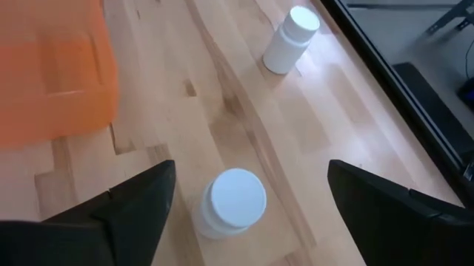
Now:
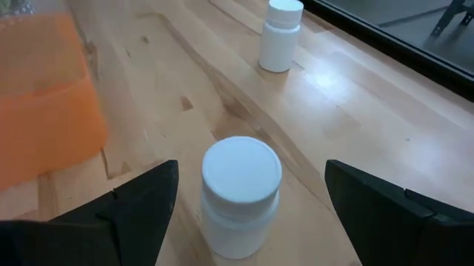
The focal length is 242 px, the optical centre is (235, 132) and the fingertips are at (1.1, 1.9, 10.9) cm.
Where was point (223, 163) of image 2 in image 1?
[227, 192]
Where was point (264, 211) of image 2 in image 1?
[243, 228]
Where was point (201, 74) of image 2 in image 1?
[207, 57]
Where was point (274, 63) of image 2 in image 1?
[276, 66]
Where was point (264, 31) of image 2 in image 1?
[277, 35]
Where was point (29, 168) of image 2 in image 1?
[41, 134]
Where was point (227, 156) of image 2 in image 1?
[231, 186]
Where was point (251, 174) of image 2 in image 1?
[245, 204]
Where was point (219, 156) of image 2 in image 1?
[224, 183]
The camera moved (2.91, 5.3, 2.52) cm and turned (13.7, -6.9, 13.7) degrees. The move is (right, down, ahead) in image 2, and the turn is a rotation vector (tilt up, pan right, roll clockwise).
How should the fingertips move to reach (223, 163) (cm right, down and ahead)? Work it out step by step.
Match in image 1: (227, 192)
Lens distortion: small
With the camera's turn undone = (227, 192) rotated by (-13.7, 6.9, -13.7) degrees = (280, 255)
Parallax in y = 255 - 163 = 92 px
Pixels from centre = 255 - 132 = 123 px
Depth = (focal length × move down - pixels from centre × move ahead) / parallax = (242 × 5.3 - 123 × 2.52) / 92 = (1282.6 - 309.96) / 92 = 972.64 / 92 = 10.6 cm
Right of the camera = (x - centre x) × depth / focal length = (223 - 235) × 10.6 / 242 = -0.5 cm
Down from the camera = (y - centre y) × depth / focal length = (163 - 132) × 10.6 / 242 = 1.4 cm
From the fingertips = (right, down, depth) - fingertips = (-0.5, 1.4, 10.6) - (1.1, 1.9, 10.9) = (-1.6, -0.5, -0.3) cm
If I closed now, would that point be between the fingertips? yes
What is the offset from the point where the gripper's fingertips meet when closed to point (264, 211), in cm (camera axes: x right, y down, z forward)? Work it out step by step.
Match in image 1: (243, 228)
Lens distortion: small
With the camera's turn undone = (243, 228) rotated by (-13.7, 6.9, -13.7) degrees = (309, 296)
Parallax in y = 296 - 211 = 85 px
Pixels from centre = 296 - 132 = 164 px
Depth = (focal length × move down - pixels from centre × move ahead) / parallax = (242 × 5.3 - 164 × 2.52) / 85 = (1282.6 - 413.28) / 85 = 869.32 / 85 = 10.2 cm
Right of the camera = (x - centre x) × depth / focal length = (264 - 235) × 10.2 / 242 = 1.2 cm
Down from the camera = (y - centre y) × depth / focal length = (211 - 132) × 10.2 / 242 = 3.3 cm
From the fingertips = (right, down, depth) - fingertips = (1.2, 3.3, 10.2) - (1.1, 1.9, 10.9) = (0.1, 1.4, -0.7) cm
If I closed now, would that point be between the fingertips? maybe
